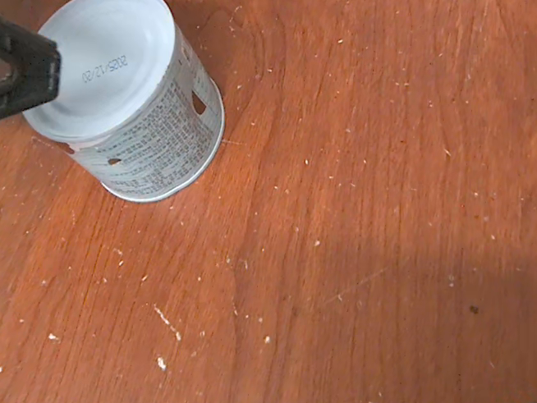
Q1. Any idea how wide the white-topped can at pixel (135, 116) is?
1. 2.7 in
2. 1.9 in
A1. 1.

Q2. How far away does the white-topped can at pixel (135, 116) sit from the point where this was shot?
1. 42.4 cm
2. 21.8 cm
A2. 2.

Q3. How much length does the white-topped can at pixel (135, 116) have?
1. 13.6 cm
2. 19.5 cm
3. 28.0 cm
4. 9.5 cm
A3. 4.

